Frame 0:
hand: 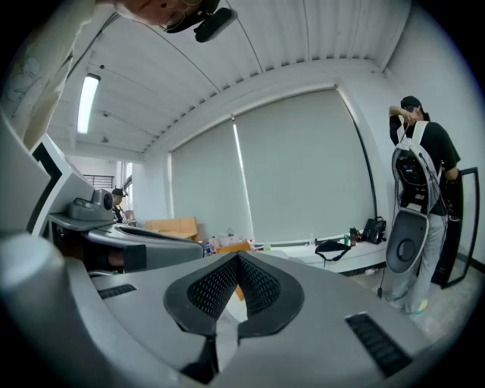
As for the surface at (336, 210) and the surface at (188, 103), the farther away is the surface at (188, 103).
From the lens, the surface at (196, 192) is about 204cm away.
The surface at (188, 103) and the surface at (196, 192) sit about 164cm from each other.
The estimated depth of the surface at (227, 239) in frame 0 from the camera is 167cm.
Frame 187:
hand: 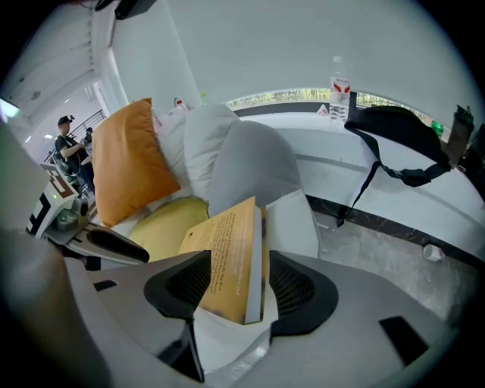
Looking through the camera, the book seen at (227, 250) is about 13cm away.
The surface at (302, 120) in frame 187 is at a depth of 36cm.
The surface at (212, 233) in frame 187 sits 16cm from the camera.
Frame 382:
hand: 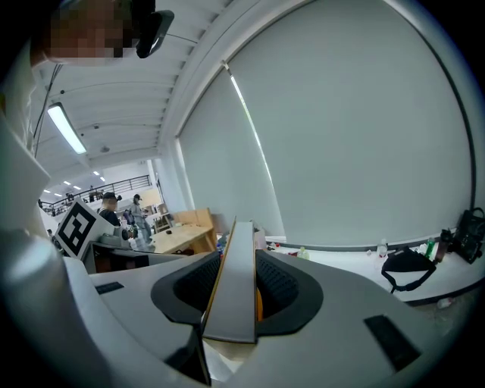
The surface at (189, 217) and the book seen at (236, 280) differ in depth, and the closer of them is the book seen at (236, 280).
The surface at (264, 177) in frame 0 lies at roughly 160cm from the camera.
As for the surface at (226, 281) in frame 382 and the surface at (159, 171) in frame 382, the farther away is the surface at (159, 171) in frame 382.
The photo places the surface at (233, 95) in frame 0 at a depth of 150cm.
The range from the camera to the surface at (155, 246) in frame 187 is 30cm.
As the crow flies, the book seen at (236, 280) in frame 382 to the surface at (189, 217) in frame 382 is 210cm.
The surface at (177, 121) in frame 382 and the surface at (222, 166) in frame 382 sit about 134cm from each other.
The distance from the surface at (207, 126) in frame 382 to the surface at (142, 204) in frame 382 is 421cm.
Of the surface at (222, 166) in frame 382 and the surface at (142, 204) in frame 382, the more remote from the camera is the surface at (142, 204) in frame 382.
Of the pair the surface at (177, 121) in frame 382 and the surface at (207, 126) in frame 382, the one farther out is the surface at (177, 121) in frame 382.
